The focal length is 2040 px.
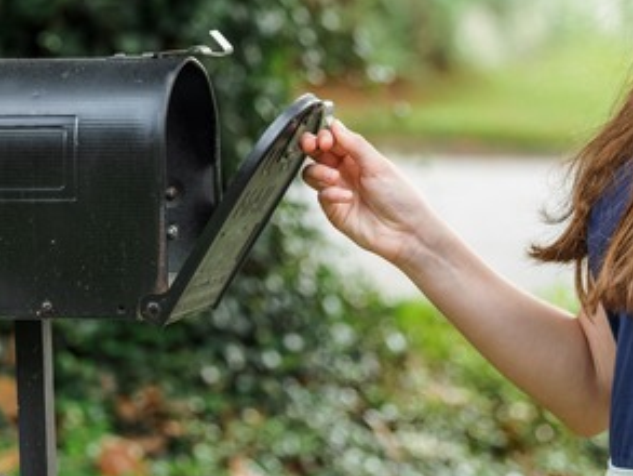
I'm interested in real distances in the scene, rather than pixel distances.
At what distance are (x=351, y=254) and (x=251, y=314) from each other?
120cm

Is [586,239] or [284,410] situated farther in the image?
[284,410]

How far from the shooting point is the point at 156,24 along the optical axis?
5443 mm

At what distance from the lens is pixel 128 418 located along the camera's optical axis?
5.16 meters

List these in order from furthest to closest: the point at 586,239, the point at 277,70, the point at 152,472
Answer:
the point at 277,70
the point at 152,472
the point at 586,239

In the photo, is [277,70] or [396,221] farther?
[277,70]

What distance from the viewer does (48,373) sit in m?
2.66

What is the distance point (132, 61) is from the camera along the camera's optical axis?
8.01ft

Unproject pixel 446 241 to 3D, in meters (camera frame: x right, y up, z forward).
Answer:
(0.16, 0.00, 2.47)

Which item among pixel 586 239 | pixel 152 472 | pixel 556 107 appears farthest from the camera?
pixel 556 107

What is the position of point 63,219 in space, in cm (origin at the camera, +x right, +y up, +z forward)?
(-30, 2, 241)

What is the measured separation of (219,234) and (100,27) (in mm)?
3152

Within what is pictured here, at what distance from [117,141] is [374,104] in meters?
4.38

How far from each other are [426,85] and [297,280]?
40.7 ft

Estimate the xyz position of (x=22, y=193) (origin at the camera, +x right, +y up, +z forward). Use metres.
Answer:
(-0.35, 0.05, 2.42)

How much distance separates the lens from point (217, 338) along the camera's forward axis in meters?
5.53

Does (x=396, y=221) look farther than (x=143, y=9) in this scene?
No

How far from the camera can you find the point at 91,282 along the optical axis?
2.41 metres

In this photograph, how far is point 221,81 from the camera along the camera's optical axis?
5379mm

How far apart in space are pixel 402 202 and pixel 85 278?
39 centimetres

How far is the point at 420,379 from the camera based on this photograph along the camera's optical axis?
20.6 ft

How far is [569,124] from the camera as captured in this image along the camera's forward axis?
17.3m

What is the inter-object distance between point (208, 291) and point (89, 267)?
16 centimetres
